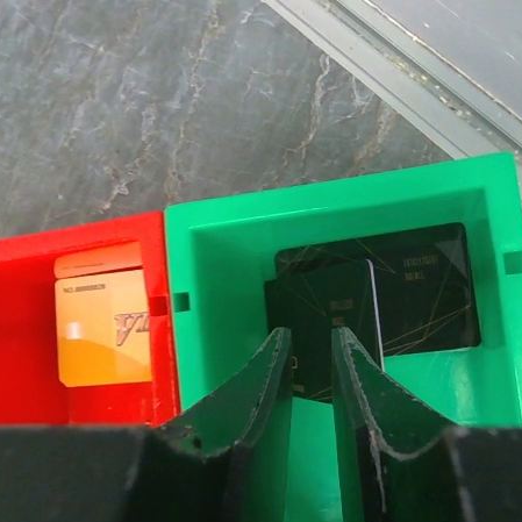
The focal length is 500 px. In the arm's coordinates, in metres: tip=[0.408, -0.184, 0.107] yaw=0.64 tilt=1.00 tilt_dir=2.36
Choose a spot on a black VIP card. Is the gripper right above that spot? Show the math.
Black VIP card: at (323, 299)
Spot straight below the gripper: (359, 335)
Offset right in the picture ≈ -0.011 m
Offset up in the picture ≈ 0.016 m
Picture right, in the arm's axes = (cos(yaw), sin(yaw)) = (cos(0.64), sin(0.64)) = (0.802, 0.597)
Picture up, in the arm's axes = (-sin(yaw), cos(yaw)) = (-0.597, 0.802)
Move = offset right · picture right + offset up · picture up = -0.011 · (0.802, 0.597) + 0.016 · (-0.597, 0.802) = (-0.018, 0.006) m
Target = tip + move = (0.408, -0.184) + (-0.018, 0.006) = (0.390, -0.178) m
Length of the move = √((-0.018)² + 0.006²) = 0.019 m
Lined up (within 0.02 m)? 0.019 < 0.02, so yes
